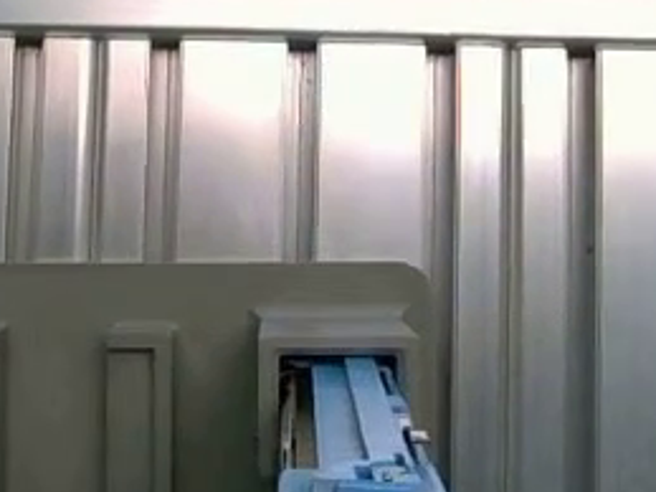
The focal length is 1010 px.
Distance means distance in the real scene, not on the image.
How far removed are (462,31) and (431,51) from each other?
0.034 feet

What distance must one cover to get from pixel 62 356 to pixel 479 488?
4.74 inches

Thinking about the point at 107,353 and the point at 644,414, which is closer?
the point at 107,353

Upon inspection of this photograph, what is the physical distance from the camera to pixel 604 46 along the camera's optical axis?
0.285 metres

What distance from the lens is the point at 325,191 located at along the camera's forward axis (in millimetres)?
283

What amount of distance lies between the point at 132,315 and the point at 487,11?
13.0 centimetres

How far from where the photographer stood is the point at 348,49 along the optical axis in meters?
0.281

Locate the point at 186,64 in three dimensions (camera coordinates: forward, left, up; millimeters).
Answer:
(278, 40, 51)

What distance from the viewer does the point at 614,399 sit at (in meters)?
0.292

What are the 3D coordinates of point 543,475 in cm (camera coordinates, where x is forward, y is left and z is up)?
(29.2, -5.9, -6.2)

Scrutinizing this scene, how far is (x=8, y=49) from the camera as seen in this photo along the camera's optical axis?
27.5cm

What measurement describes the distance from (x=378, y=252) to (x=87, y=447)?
95 mm

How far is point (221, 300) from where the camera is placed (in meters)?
0.277

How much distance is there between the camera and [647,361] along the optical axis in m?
0.291

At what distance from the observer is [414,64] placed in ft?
0.926

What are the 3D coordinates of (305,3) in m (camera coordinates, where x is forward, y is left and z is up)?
(0.279, 0.006, 0.069)

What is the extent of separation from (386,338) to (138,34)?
110 millimetres

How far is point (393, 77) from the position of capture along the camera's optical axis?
282mm

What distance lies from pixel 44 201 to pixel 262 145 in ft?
0.208
